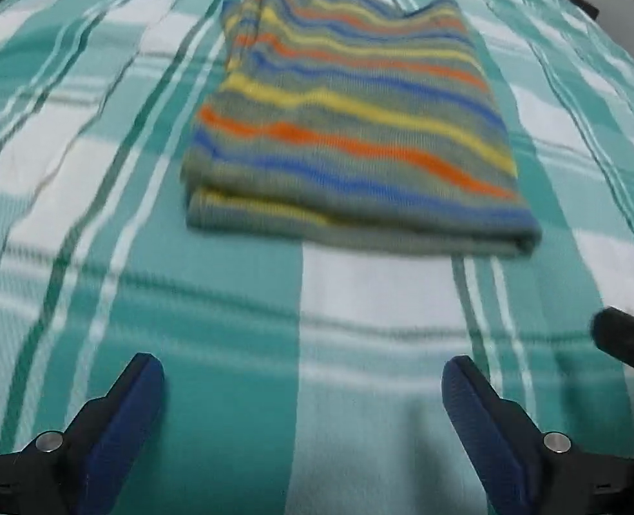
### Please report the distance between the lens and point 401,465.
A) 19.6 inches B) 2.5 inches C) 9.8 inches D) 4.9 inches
D)

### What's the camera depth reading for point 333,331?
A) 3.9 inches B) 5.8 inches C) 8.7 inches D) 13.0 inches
B)

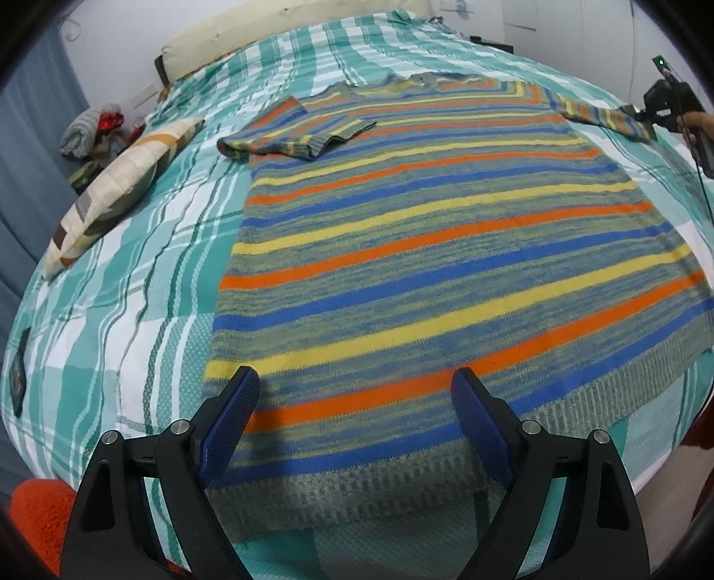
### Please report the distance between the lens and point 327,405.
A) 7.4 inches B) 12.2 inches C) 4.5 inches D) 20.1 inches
C)

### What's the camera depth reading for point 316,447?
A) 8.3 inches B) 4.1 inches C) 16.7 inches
B)

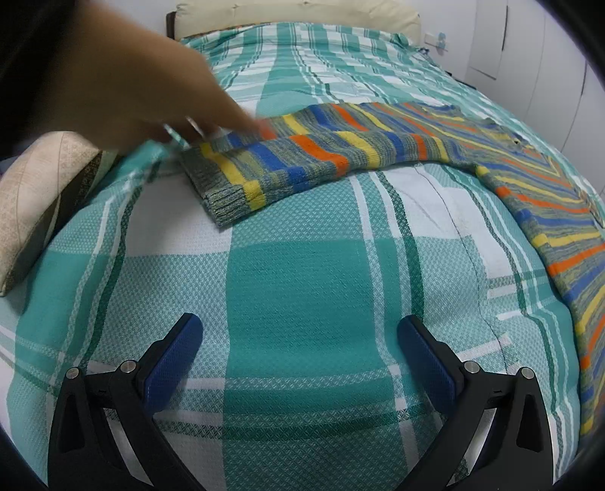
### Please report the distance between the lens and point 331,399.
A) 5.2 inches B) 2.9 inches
B)

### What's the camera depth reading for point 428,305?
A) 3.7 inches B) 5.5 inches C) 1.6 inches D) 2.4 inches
A)

